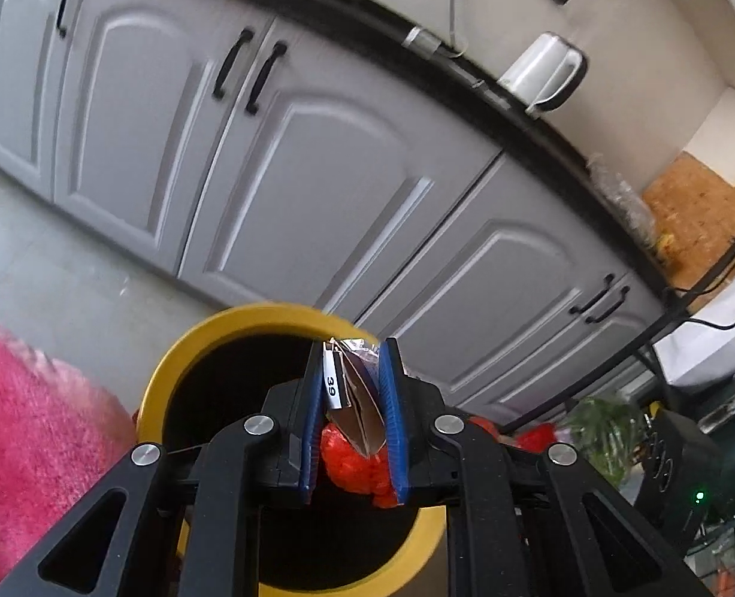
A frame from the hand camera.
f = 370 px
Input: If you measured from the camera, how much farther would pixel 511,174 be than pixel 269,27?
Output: ~121 mm
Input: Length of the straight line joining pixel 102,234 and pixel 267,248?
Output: ~436 mm
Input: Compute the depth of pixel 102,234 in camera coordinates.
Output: ~696 mm
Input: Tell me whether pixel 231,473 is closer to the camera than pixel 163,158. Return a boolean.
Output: True
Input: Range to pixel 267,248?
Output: ~674 mm
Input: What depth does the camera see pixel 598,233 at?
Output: ~567 mm
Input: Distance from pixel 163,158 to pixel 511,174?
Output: ~600 mm
